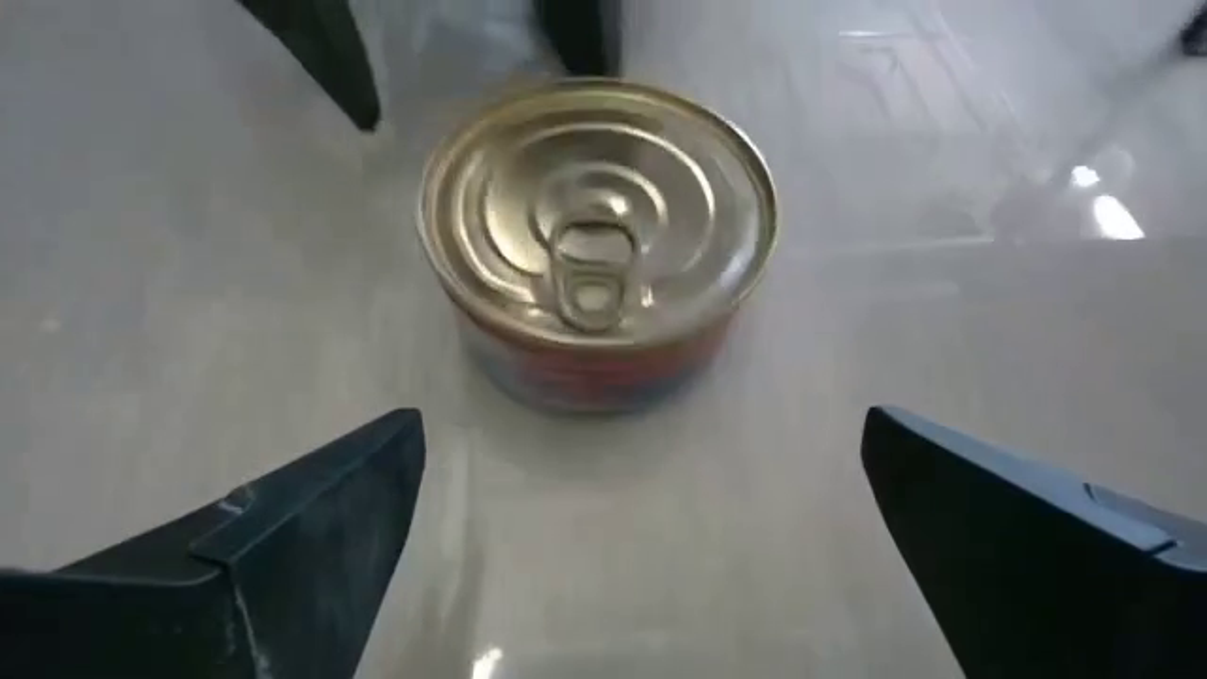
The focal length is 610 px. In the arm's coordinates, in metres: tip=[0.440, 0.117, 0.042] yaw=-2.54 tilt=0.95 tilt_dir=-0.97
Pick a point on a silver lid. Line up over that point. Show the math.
Silver lid: at (596, 206)
Going straight down, the gripper lands at: (643, 530)
Offset right in the image ≈ -0.013 m
Offset up in the image ≈ 0.062 m
Image right, in the arm's axes = (cos(yaw), sin(yaw)) = (cos(-2.54), sin(-2.54)) = (-0.824, -0.566)
Image up, in the arm's axes = (-sin(yaw), cos(yaw)) = (0.566, -0.824)
Move = offset right × image right + offset up × image up = -0.013 × (-0.824, -0.566) + 0.062 × (0.566, -0.824) = (0.046, -0.044) m
Goal = tip + move = (0.440, 0.117) + (0.046, -0.044) = (0.486, 0.073) m
Length of the move = √(0.046² + (-0.044)²) = 0.064 m
Lined up before moving (within 0.02 m)? 0.064 ≥ 0.02, so no
